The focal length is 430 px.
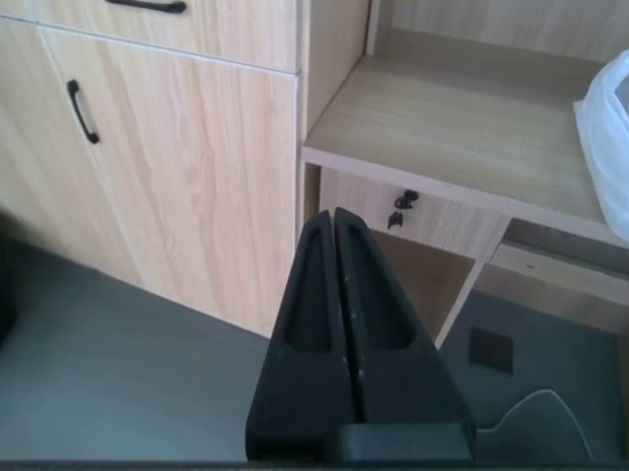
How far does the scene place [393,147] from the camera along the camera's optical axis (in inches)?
26.00

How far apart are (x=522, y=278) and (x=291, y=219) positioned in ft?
2.54

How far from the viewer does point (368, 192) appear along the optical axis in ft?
2.23

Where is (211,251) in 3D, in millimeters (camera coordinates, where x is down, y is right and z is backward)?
(35, -216, -900)

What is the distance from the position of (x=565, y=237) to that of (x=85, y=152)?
849 millimetres

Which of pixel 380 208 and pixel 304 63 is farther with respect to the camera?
pixel 380 208

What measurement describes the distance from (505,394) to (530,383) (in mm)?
76

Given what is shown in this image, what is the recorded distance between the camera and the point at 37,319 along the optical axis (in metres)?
1.11

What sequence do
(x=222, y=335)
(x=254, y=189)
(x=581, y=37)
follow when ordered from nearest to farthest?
(x=254, y=189) < (x=581, y=37) < (x=222, y=335)

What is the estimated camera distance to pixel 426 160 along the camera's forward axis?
64.4 cm

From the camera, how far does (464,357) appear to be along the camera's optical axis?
1156mm

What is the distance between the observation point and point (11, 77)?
0.74 meters

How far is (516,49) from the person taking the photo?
34.18 inches

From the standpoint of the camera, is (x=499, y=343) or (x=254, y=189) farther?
(x=499, y=343)

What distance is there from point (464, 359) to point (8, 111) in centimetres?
119.9

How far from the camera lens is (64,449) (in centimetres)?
91.5

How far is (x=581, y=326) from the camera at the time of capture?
4.055ft

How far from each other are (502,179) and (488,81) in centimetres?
26.0

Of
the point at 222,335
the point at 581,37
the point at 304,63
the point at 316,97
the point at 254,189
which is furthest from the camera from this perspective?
the point at 222,335

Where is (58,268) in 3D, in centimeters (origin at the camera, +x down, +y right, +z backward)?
(9.8, -75.1, -121.7)

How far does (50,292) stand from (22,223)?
0.21 metres

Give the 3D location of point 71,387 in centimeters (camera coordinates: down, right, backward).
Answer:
(37.2, -59.0, -100.4)

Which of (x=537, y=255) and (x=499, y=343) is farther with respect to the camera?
(x=499, y=343)
